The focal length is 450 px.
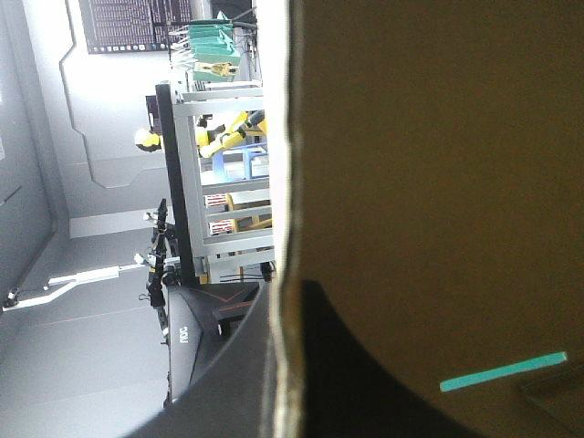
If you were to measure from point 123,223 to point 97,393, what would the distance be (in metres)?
2.27

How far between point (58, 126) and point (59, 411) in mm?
2988

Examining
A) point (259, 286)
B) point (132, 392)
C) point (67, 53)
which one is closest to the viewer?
point (259, 286)

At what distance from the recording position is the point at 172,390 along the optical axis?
1357 millimetres

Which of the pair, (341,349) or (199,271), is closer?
(341,349)

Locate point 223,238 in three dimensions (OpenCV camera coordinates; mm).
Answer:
(-275, 176, 1891)

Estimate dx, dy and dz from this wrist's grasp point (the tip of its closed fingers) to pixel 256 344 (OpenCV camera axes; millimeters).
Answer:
(-8, -4, -35)

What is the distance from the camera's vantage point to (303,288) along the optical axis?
0.11m

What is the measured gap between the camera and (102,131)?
4.99 metres

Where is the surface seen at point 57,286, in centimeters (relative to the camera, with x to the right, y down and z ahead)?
(-120.4, 47.0, 236.9)

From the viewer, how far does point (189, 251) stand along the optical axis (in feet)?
5.86

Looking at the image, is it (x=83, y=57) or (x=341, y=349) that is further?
(x=83, y=57)

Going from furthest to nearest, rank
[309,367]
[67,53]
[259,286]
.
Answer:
[67,53], [259,286], [309,367]

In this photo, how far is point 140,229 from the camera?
17.057ft

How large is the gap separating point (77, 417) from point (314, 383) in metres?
3.66

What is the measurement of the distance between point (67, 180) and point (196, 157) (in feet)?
12.72

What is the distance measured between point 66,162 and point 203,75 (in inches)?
92.74

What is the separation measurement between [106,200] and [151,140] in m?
2.31

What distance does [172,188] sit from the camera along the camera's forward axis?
1.71m

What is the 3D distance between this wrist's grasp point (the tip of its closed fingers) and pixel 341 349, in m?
0.04

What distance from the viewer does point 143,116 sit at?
5.04 metres

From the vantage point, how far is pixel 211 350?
1.48 meters

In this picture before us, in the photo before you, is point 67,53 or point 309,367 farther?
point 67,53

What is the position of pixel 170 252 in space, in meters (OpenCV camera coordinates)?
(-0.544, 0.255, 2.074)

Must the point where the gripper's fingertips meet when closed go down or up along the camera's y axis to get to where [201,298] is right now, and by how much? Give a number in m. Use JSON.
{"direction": "down", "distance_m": 0.358}

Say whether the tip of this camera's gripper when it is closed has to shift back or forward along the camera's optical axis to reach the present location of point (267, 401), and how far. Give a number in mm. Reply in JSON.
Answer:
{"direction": "back", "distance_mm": 52}

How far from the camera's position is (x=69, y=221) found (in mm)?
5145
